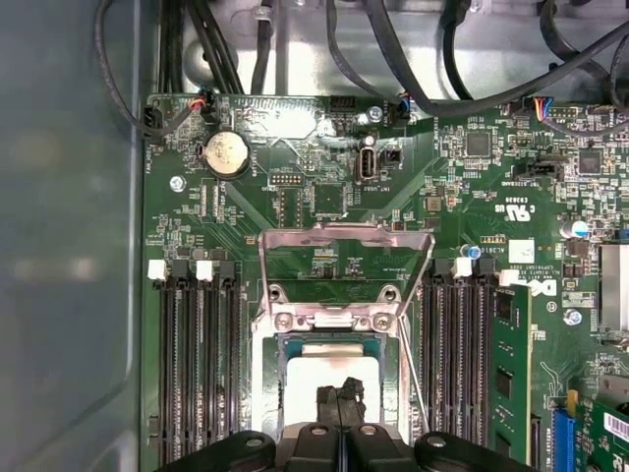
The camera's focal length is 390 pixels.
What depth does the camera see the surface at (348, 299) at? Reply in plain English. The depth of the surface at (348, 299) is 7.5 in.
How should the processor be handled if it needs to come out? Hold it by its edges and lift it straight up, without touching the contacts underneath.
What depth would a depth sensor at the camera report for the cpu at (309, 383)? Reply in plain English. The picture puts the cpu at (309, 383) at a depth of 7.1 in.
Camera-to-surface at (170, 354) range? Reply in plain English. Measured from the camera, the surface at (170, 354) is 7.2 in away.
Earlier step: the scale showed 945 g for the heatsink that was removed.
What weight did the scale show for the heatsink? The scale showed 945 g for the heatsink.
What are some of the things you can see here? Circuit board, memory slots, processor, round battery, cables
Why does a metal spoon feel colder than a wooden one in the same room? Metal conducts heat away from your hand faster than wood does.
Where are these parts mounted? On a green circuit board in a metal case
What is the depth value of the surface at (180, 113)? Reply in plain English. From where the picture was taken, the surface at (180, 113) is about 6.7 in away.
